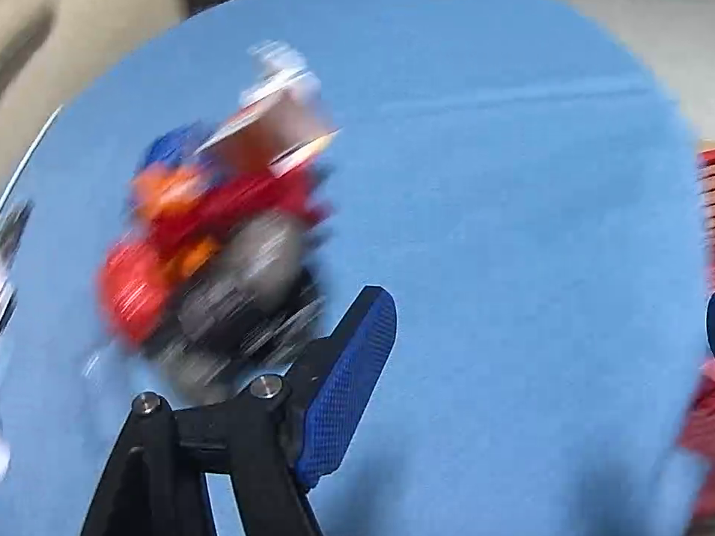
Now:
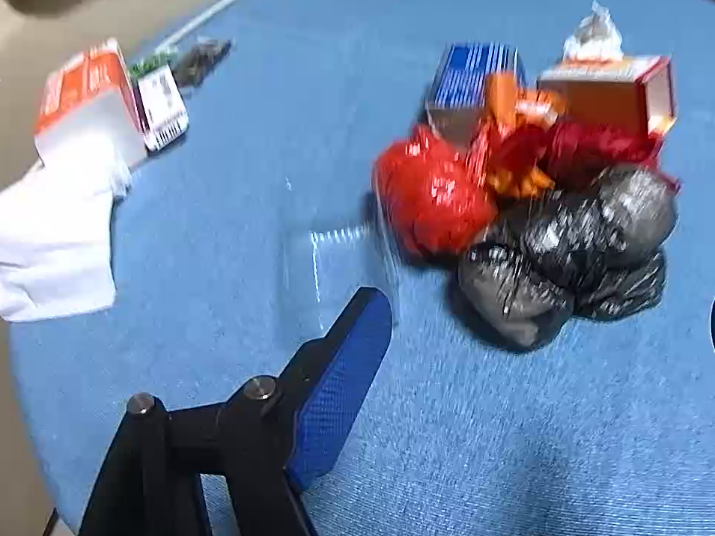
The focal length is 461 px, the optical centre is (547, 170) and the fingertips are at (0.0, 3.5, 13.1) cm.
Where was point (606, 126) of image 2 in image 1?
[241, 180]
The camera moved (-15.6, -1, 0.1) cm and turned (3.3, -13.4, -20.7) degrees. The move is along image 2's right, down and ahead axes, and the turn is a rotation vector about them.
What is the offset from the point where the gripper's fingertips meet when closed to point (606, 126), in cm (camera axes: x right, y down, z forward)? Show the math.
In image 1: (241, 180)
Lens distortion: too large to triangulate
Depth by eye ≈ 27.7 cm
Right of the camera = (x − centre x) × depth / focal length = (606 − 547) × 27.7 / 461 = 3.5 cm
Down from the camera = (y − centre y) × depth / focal length = (126 − 170) × 27.7 / 461 = -2.6 cm
From the fingertips = (right, down, depth) − fingertips = (3.5, -2.6, 27.7) − (0.0, 3.5, 13.1) = (3.5, -6.1, 14.6) cm
Is that point where the fingertips would close? no
